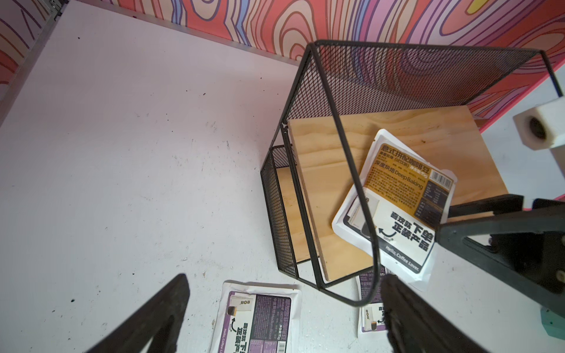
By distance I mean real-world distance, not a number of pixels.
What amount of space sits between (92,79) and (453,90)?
537 millimetres

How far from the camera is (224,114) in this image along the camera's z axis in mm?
369

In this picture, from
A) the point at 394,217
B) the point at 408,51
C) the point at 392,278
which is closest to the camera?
the point at 392,278

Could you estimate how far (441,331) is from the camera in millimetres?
63

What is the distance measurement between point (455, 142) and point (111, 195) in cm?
48.7

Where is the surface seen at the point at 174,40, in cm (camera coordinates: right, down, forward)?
(-21.1, -24.3, 38.3)

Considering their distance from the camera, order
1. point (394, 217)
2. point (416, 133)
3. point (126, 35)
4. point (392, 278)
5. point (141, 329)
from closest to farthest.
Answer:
point (141, 329)
point (392, 278)
point (394, 217)
point (416, 133)
point (126, 35)

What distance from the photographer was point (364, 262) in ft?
0.599

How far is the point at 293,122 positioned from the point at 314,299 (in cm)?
27.3

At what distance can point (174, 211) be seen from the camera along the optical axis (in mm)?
305

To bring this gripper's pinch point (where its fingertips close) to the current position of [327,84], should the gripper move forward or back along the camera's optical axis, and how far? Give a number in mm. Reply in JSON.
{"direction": "forward", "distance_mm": 27}

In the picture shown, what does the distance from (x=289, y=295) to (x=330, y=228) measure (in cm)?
19.0

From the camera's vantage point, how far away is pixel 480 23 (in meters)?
0.380

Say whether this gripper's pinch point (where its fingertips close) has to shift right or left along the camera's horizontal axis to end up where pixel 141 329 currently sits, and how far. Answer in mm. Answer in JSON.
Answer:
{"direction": "left", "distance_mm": 46}

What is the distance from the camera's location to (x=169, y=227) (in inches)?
11.71

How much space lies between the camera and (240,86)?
39.4cm

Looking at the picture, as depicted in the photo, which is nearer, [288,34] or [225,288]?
[225,288]

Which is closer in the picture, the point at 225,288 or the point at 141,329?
the point at 141,329

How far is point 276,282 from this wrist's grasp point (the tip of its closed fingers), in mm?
249

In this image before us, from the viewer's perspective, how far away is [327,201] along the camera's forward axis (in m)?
0.189

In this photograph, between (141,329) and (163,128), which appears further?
(163,128)

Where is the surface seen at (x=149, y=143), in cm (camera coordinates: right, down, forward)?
(-21.8, -4.6, 32.1)

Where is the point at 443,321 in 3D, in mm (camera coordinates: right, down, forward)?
(54, 47, 67)

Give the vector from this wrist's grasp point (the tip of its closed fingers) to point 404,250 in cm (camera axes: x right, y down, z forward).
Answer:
(11.0, 1.4, 8.4)

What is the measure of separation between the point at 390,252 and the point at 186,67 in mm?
427

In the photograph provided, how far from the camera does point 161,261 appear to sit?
28.3 cm

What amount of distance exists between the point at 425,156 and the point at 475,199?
0.263 feet
